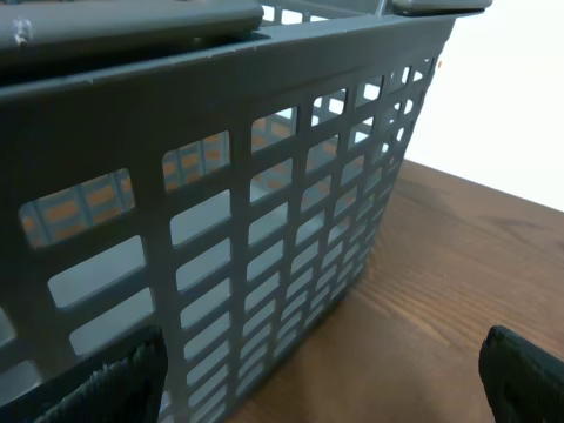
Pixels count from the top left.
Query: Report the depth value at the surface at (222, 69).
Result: 11 cm
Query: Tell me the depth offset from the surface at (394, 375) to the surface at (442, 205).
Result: 22 cm
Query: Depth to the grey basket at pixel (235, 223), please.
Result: 15 cm
